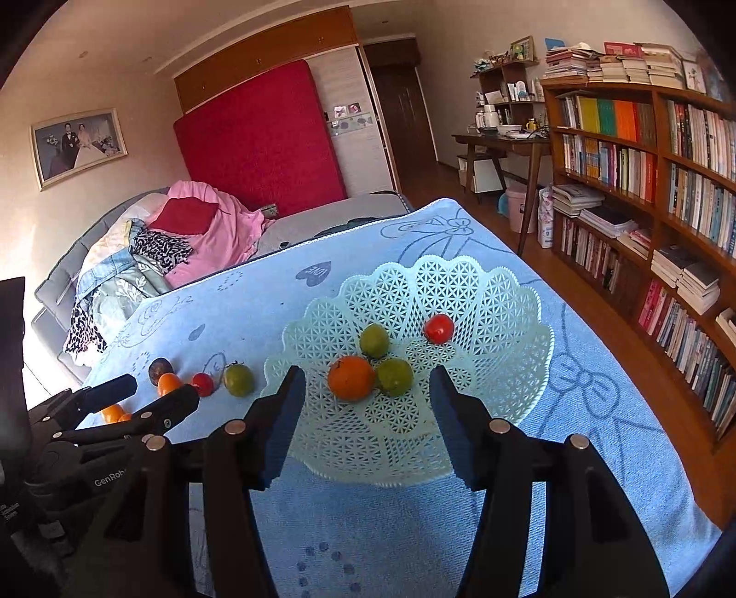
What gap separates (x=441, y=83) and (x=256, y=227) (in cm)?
351.4

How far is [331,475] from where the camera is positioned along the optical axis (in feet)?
0.430

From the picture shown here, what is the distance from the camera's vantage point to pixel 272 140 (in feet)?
8.570

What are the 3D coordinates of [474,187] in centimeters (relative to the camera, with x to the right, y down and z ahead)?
(109.2, -113.7, 250.4)

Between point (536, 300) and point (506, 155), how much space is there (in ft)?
9.125

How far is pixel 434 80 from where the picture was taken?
132.29 inches

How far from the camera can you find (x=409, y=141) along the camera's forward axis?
4.726m

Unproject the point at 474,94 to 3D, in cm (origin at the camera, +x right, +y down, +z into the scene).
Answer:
(124.3, -234.0, 239.2)

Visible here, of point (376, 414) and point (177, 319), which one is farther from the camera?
point (177, 319)

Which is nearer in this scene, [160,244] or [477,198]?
[160,244]

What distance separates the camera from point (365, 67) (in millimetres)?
2493

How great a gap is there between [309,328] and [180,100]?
422.8 cm

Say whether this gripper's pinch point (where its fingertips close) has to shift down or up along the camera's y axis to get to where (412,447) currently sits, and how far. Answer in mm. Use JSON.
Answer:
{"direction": "down", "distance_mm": 64}

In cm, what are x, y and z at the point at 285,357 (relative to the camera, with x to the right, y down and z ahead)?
(-6.9, 4.8, 23.7)

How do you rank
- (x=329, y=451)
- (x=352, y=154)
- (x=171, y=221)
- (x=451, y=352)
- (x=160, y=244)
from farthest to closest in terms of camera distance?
(x=352, y=154)
(x=171, y=221)
(x=160, y=244)
(x=451, y=352)
(x=329, y=451)

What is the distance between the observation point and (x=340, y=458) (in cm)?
16.0

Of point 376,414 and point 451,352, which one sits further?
point 451,352

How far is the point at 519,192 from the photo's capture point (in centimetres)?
182.3

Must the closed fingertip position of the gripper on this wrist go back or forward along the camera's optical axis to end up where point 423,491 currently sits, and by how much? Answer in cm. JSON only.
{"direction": "forward", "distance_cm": 2.2}

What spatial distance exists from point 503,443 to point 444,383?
0.039 meters

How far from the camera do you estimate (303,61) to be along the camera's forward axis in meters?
2.146

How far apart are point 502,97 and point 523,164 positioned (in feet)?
2.162

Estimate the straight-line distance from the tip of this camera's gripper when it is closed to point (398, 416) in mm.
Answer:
93

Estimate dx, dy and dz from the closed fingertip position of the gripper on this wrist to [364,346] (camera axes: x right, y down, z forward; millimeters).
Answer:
(-2, 4, 126)

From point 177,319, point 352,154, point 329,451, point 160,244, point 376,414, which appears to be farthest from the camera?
point 352,154

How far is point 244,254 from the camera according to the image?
1690 millimetres

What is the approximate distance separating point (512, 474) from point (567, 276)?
5.773ft
